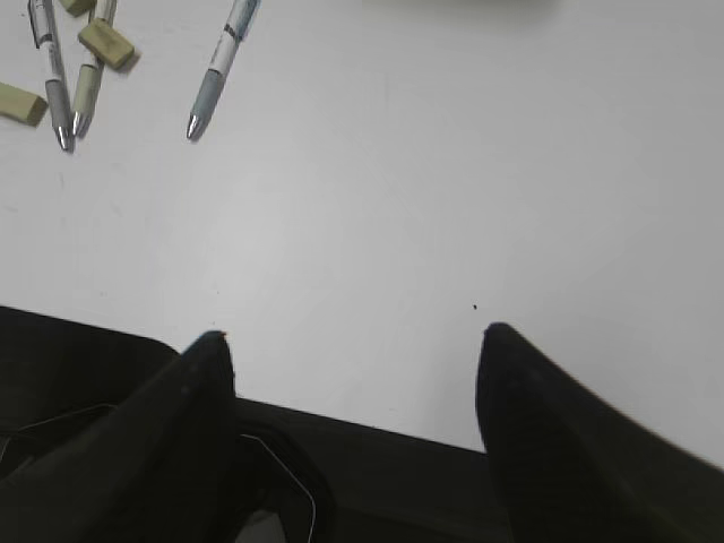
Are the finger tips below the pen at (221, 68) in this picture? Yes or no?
Yes.
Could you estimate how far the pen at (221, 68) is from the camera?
Approximately 40.7 cm.
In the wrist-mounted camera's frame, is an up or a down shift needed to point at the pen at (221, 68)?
Up.
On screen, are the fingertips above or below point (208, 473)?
Above.
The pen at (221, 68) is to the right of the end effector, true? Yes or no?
No.
